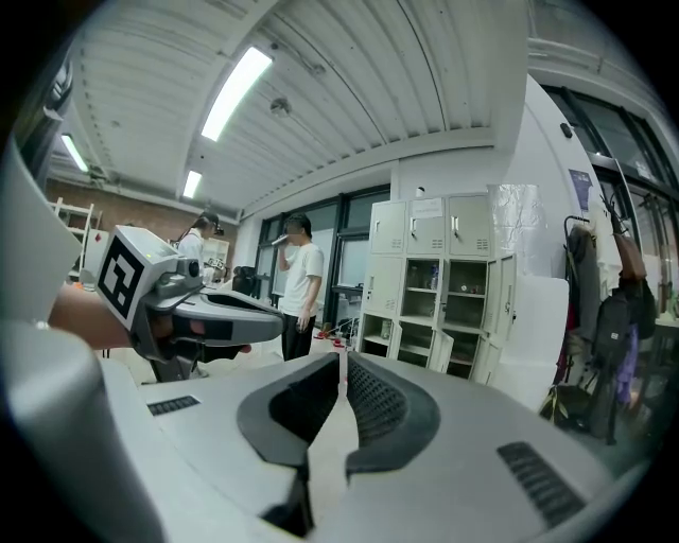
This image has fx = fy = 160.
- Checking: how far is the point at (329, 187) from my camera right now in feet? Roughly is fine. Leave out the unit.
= 8
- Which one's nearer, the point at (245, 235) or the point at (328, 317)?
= point at (328, 317)
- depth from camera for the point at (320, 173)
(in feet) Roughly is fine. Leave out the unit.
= 8
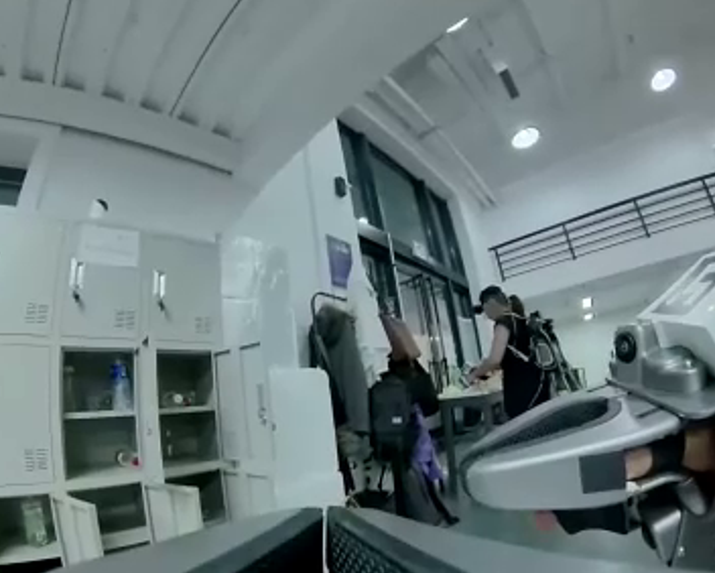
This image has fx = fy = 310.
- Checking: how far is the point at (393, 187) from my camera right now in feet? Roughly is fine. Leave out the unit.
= 16
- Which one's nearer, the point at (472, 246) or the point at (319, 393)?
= point at (319, 393)
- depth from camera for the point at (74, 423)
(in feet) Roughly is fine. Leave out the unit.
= 3
